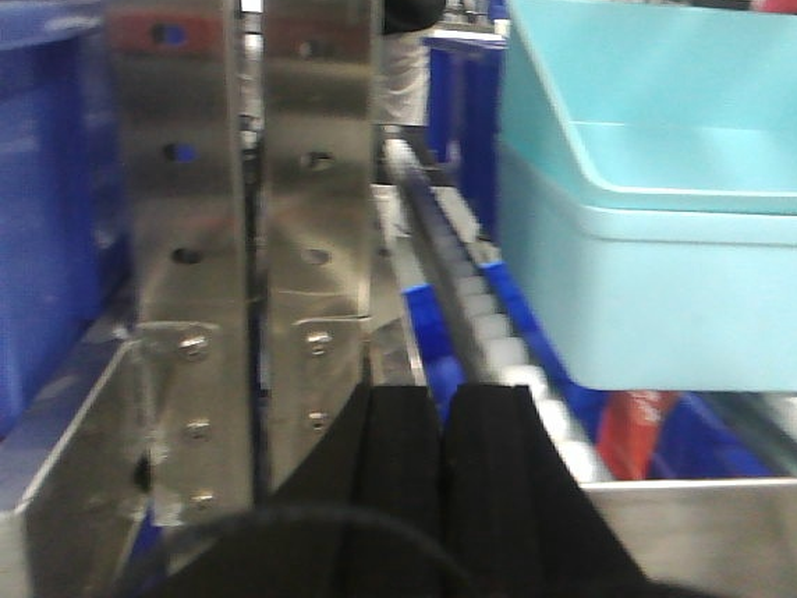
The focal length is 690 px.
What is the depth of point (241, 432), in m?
0.35
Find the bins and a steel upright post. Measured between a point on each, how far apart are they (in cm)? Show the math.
Bins: at (697, 279), depth ≈ 35.1 cm
Steel upright post: at (238, 208), depth ≈ 30.1 cm
Difference in the image plane ≈ 22.0 cm
Depth difference = 35.1 - 30.1 = 5.0 cm
Straight-line distance = sqrt(difference in the image plane^2 + depth difference^2) = sqrt(22.0^2 + 5.0^2) = 22.6 cm
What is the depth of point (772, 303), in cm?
36.3
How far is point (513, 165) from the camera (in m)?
0.46
